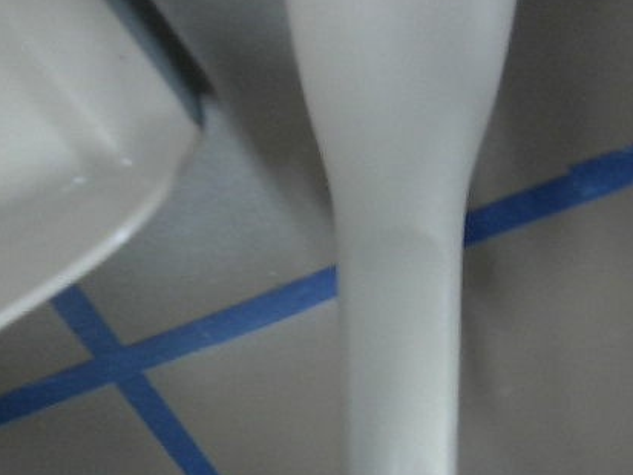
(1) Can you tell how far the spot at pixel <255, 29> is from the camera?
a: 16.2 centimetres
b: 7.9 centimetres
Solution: a
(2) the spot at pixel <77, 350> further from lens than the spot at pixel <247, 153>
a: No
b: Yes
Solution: b
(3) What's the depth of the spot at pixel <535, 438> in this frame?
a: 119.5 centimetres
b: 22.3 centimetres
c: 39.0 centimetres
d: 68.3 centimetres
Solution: b
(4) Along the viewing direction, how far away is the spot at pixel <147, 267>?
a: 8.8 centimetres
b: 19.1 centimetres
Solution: b
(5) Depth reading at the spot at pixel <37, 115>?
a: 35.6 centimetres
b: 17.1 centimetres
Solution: b
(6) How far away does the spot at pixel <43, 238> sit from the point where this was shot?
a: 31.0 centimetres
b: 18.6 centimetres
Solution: b
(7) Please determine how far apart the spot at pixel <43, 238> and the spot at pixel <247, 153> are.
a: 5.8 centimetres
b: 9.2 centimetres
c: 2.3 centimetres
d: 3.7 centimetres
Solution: a
